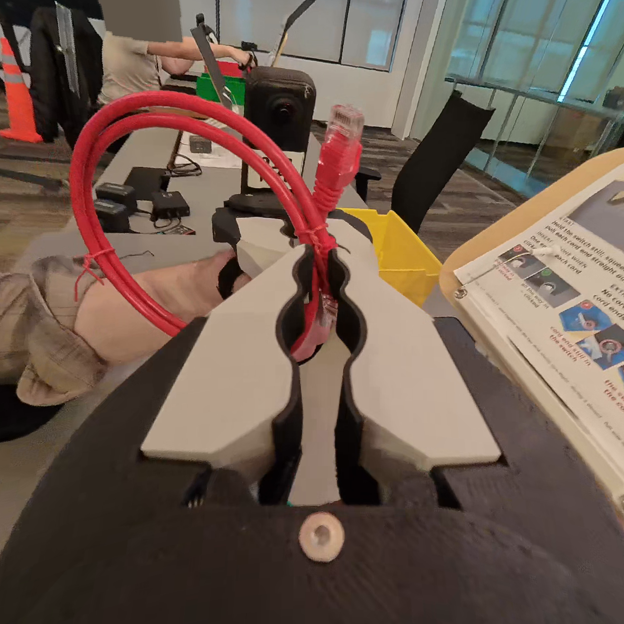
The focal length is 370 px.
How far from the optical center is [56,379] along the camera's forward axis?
354mm

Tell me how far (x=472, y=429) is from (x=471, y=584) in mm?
27

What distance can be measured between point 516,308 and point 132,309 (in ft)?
1.146

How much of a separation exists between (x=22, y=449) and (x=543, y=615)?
0.444m

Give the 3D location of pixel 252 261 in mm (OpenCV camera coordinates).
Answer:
(-28, -25, 173)

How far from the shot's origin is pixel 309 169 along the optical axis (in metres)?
1.305

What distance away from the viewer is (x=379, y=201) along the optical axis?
3011 millimetres

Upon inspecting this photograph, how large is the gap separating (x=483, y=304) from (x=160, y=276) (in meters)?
0.291

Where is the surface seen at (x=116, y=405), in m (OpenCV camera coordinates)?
(-0.038, 0.018, 0.074)

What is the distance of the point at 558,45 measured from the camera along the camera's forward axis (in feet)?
15.017

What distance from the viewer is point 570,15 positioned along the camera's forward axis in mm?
4369

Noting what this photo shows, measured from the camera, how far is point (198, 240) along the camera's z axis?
70.7 centimetres

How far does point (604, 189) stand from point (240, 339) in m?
0.392

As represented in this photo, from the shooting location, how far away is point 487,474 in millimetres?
63

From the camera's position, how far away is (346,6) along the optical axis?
13.676 feet

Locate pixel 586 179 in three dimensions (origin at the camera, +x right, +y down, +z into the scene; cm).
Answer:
(27.1, -13.2, 34.6)

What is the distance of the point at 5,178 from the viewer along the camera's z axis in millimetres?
2442

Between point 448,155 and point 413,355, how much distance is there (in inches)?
48.45
